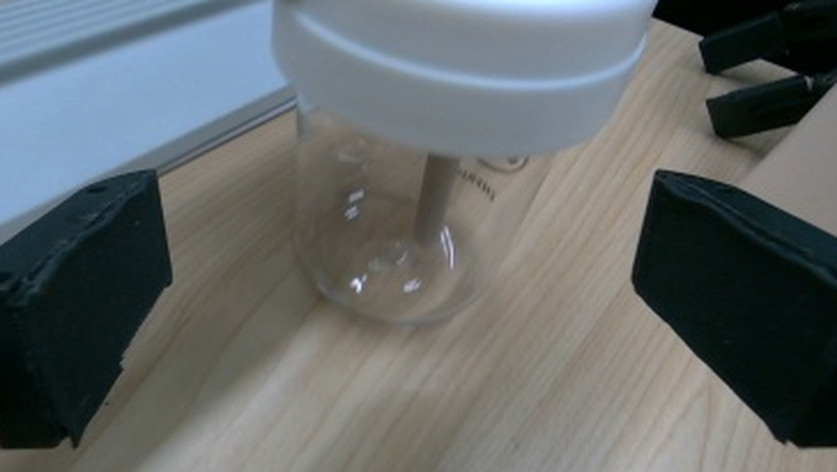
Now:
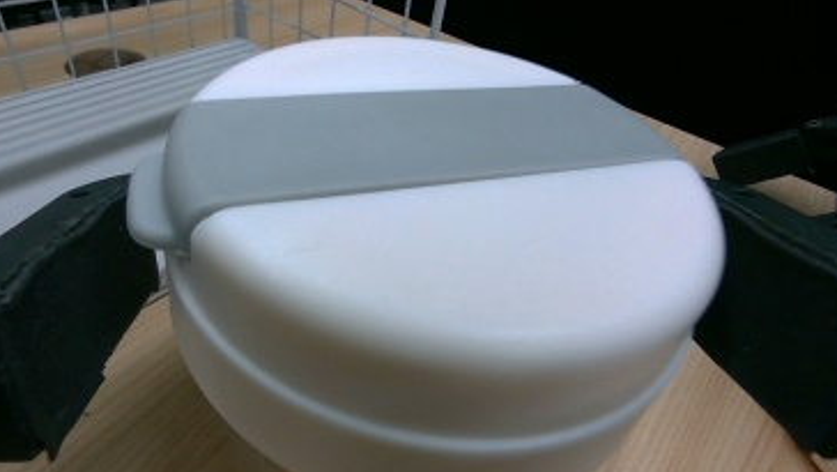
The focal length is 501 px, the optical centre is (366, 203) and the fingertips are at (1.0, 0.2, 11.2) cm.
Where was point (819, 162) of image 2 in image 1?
[793, 43]
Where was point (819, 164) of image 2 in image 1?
[793, 45]
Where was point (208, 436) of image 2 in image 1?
[278, 234]
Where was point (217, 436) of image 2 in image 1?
[288, 229]
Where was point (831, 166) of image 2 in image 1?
[803, 48]
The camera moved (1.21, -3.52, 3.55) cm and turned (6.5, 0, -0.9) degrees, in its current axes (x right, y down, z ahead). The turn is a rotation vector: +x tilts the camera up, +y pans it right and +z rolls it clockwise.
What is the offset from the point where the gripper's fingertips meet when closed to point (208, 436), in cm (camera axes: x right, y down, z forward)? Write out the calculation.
In image 1: (278, 234)
Lens distortion: small
Without the rotation = (278, 234) rotated by (-6.5, 0, 0.9) degrees = (276, 290)
Shift in y = 290 - 436 = -146 px
Pixels from centre = 290 - 203 = 87 px
Depth = (focal length * move down - pixels from centre * move ahead) / shift = (501 * (-3.52) - 87 * 3.55) / (-146) = (-1763.52 - 308.85) / (-146) = -2072.37 / (-146) = 14.2 cm
Right of the camera = (x - centre x) * depth / focal length = (208 - 366) * 14.2 / 501 = -4.5 cm
Down from the camera = (y - centre y) * depth / focal length = (436 - 203) * 14.2 / 501 = 6.6 cm
From the fingertips = (right, down, depth) - fingertips = (-4.5, 6.6, 14.2) - (1.0, 0.2, 11.2) = (-5.5, 6.4, 3.0) cm
Is that point where the fingertips would close? no
